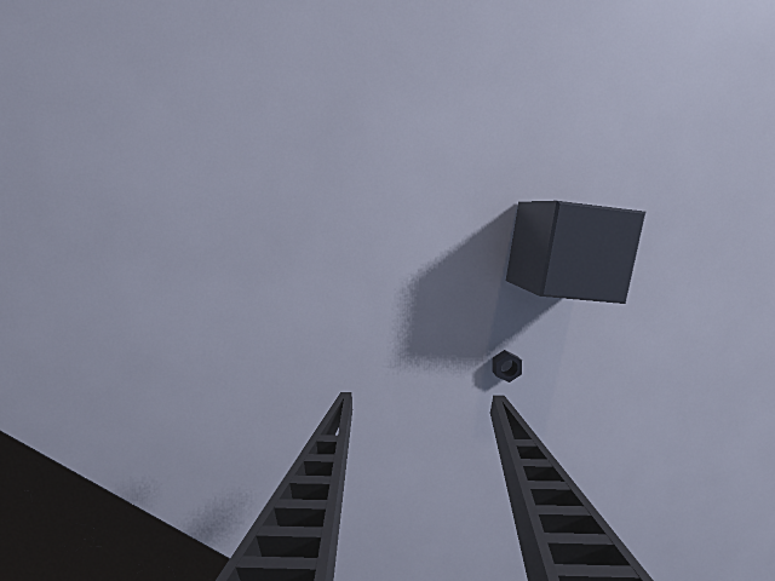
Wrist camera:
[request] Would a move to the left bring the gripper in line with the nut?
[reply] No.
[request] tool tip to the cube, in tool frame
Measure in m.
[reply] right 0.061, up 0.032, forward 0.050
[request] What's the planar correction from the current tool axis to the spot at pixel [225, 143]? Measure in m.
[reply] left 0.081, up 0.065
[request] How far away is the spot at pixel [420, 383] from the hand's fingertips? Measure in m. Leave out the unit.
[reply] 0.071
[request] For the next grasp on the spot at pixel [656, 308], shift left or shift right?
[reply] right
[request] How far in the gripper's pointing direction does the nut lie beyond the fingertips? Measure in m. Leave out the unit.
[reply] 0.061
